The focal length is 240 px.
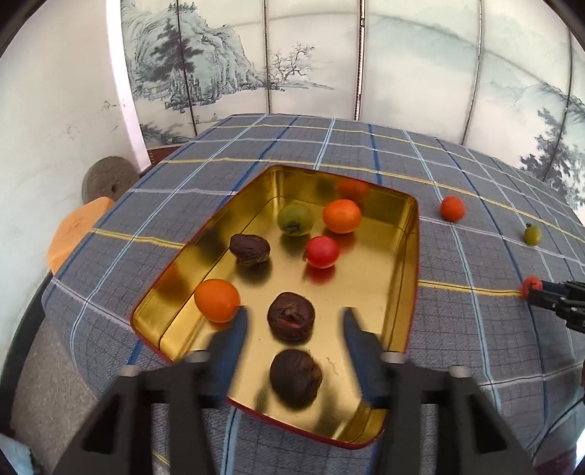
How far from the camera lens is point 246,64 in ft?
3.10

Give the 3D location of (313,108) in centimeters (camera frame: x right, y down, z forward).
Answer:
(9.5, -59.5, 96.4)

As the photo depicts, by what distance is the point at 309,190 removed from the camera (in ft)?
0.92

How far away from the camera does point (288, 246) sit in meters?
0.24

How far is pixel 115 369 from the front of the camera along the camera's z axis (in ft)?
0.45

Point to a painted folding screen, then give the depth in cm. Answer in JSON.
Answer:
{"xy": [331, 50], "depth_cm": 72.8}

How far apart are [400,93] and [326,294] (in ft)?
3.03

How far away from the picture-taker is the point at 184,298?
187 millimetres

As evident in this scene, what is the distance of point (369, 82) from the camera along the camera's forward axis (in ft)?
2.46

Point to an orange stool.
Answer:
(75, 233)

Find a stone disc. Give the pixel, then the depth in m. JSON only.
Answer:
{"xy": [105, 179], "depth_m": 1.109}

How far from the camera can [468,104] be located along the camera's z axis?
0.65m

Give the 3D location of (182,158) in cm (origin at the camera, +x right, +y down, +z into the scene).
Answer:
(-22.9, -16.9, 43.4)

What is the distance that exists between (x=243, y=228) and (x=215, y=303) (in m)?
0.11

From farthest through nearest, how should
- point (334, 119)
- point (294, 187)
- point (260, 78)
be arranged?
point (260, 78) → point (334, 119) → point (294, 187)

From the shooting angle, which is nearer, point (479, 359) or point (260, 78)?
point (479, 359)

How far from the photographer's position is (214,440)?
0.11 metres

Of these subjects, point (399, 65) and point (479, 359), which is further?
point (399, 65)

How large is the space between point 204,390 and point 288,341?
0.12 metres

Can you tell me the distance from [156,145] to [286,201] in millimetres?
1576
